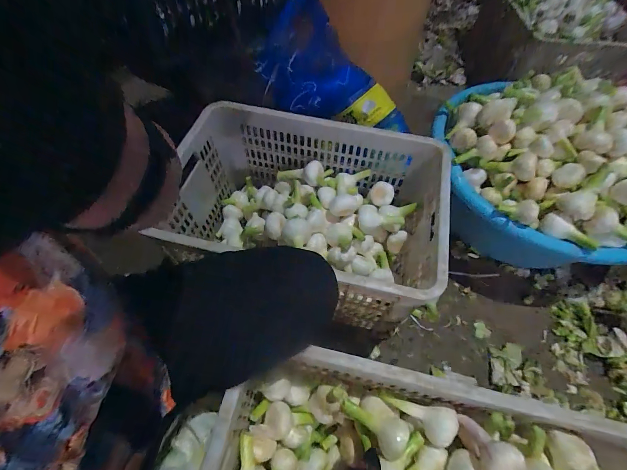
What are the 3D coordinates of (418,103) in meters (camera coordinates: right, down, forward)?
(0.460, -0.575, 1.311)

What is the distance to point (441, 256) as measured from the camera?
0.465 meters

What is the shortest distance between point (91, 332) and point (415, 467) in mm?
433

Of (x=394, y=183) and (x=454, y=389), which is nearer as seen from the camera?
(x=454, y=389)

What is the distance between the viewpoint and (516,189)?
2.132ft

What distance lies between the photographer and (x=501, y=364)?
2.158ft

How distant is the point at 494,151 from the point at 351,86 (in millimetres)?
349

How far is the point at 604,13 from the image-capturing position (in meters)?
0.901

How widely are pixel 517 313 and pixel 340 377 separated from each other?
0.533 meters

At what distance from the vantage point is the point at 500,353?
2.190 ft

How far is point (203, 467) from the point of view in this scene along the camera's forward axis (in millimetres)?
332

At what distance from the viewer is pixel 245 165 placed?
0.819 m

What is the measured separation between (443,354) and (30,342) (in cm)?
71.8

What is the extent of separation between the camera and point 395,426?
415 mm

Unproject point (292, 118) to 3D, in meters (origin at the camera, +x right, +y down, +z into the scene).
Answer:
(-0.047, -0.254, 0.654)

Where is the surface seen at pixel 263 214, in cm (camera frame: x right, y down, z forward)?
(-12.7, -5.1, 76.9)

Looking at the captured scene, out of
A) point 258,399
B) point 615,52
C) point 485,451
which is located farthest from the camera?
point 615,52

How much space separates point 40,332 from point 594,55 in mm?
1433

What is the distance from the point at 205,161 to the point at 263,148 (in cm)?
14.9

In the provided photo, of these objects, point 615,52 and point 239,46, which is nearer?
point 239,46

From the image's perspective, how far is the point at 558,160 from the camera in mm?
625

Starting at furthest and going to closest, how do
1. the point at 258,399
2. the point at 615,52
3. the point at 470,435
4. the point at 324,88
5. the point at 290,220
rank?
the point at 615,52 → the point at 324,88 → the point at 290,220 → the point at 258,399 → the point at 470,435

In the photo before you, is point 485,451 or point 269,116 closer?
point 485,451
